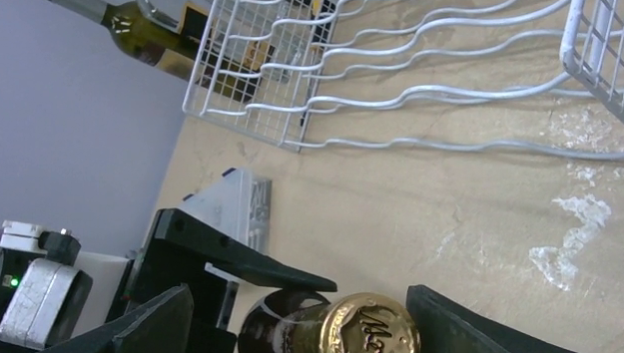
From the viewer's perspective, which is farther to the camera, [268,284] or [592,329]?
[268,284]

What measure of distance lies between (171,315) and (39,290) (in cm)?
14.0

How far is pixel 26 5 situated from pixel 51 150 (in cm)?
24.6

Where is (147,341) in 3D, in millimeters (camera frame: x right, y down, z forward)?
(-39, 39, 100)

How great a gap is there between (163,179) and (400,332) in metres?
0.851

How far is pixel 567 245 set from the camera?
268 millimetres

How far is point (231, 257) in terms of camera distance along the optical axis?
0.284 metres

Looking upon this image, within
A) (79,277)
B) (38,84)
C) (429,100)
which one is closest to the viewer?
(79,277)

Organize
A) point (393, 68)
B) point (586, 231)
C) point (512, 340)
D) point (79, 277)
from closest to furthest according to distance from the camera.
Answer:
1. point (512, 340)
2. point (79, 277)
3. point (586, 231)
4. point (393, 68)

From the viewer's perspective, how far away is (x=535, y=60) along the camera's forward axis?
320 mm

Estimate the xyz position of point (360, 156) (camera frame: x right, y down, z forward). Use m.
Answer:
(0.049, -0.020, 0.438)

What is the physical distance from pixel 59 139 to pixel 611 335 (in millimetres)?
843

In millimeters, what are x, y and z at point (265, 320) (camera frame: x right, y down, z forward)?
(-30, 92, 275)

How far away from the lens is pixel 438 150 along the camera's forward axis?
36.6 cm

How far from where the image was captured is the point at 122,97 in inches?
32.52

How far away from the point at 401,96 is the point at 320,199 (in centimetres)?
13.8

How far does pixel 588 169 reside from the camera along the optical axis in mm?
271

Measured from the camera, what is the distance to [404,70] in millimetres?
424

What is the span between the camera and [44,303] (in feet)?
0.698

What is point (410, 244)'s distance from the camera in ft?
1.183

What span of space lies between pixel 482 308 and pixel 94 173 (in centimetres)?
75.7

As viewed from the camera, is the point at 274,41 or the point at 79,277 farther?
the point at 274,41

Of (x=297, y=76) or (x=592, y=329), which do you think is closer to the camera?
(x=592, y=329)
